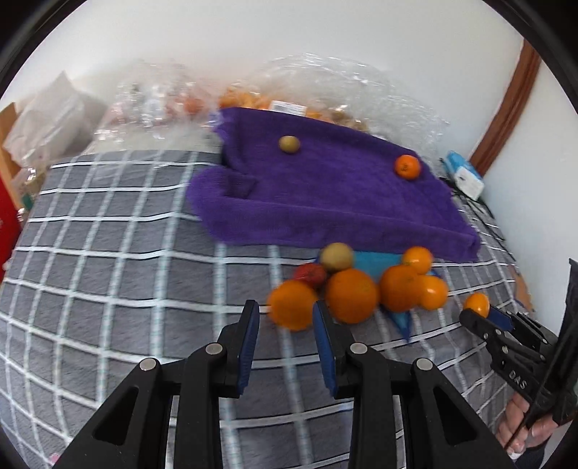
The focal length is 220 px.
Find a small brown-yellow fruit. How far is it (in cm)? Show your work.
Location: (336, 258)
Opposite edges: (319, 260), (353, 253)
Span in the image = √((353 − 319)² + (260 − 253)²) = 35 px
Real span ≈ 2.7 cm
Depth = focal length × real span / span in the image = 220 × 2.7 / 35 = 17.0 cm
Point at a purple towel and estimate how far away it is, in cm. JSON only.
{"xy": [340, 189], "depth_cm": 24.4}
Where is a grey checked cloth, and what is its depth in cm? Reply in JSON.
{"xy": [117, 276], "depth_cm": 13.1}
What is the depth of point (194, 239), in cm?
16.6
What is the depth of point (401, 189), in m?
0.286
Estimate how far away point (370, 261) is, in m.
0.196
